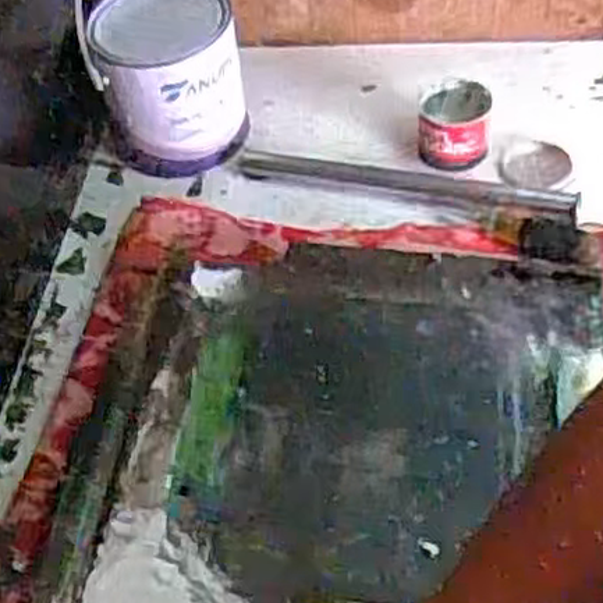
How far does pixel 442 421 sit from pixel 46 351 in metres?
0.376

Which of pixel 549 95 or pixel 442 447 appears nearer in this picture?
pixel 442 447

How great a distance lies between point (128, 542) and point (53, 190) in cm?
42.5

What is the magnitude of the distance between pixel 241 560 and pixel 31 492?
19.8cm

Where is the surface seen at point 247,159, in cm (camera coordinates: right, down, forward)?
(-5.6, -14.6, 98.7)

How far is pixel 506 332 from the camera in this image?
76.8 centimetres

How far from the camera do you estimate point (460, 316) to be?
30.68 inches

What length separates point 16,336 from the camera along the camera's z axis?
2.888 ft

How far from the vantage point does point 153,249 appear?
2.876 feet

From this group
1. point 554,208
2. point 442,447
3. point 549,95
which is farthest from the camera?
point 549,95

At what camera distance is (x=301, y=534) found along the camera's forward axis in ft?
2.228

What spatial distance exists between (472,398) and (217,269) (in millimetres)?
230

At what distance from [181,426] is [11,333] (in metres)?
0.244

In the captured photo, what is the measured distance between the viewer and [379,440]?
28.51 inches

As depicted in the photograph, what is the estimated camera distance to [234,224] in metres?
0.882

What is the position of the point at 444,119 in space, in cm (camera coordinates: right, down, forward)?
(13.8, -17.7, 95.1)

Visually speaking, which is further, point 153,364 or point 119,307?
point 119,307

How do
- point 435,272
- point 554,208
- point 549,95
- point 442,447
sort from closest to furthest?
1. point 442,447
2. point 435,272
3. point 554,208
4. point 549,95

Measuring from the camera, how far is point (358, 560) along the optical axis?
664 mm

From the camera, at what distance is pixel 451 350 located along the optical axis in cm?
76.4

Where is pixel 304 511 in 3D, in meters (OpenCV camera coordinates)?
(0.001, 0.148, 0.691)

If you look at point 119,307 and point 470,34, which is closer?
point 119,307

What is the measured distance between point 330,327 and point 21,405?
0.947 feet
